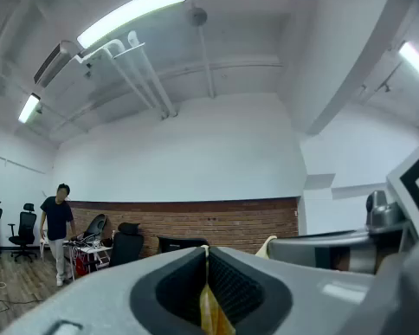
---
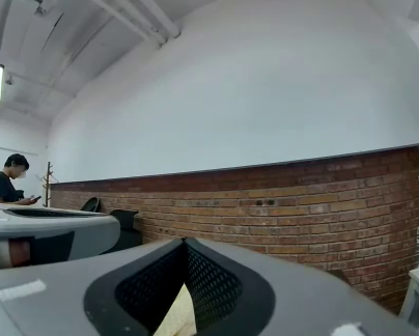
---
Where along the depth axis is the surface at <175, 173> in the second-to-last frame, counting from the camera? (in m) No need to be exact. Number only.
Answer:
1.7
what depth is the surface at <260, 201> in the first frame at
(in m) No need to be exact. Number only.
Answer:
1.6
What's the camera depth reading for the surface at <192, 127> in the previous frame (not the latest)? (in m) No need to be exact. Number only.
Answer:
1.9
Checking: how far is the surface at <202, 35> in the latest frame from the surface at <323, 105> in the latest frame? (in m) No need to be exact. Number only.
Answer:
1.1
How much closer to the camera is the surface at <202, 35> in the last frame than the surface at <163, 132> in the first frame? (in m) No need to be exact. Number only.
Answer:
0.9
